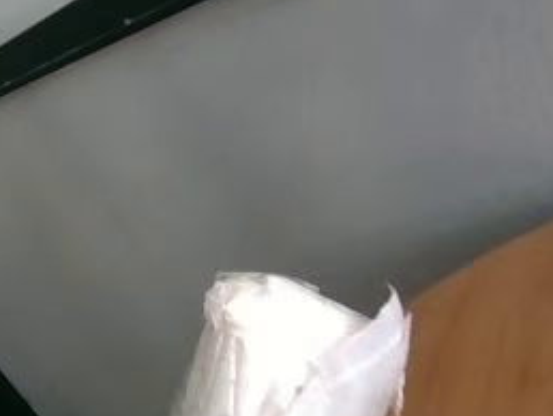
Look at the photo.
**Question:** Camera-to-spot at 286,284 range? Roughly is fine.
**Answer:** The distance between the camera and the spot at 286,284 comes out to 19 cm.

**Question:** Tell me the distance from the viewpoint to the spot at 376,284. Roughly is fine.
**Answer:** The spot at 376,284 is at a depth of 92 cm.

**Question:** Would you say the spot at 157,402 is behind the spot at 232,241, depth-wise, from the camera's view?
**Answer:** Yes.

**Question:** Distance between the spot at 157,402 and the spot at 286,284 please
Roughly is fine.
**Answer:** The straight-line distance between the spot at 157,402 and the spot at 286,284 is 152 cm.

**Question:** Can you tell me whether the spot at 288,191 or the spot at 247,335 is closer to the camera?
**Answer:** The nearer to the camera, of the spot at 288,191 and the spot at 247,335, is the spot at 247,335.

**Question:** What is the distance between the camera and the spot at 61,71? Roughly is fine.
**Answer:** The depth of the spot at 61,71 is 102 cm.

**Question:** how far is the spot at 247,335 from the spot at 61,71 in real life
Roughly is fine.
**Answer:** A straight line from the spot at 61,71 to the spot at 247,335 would be 90 cm long.

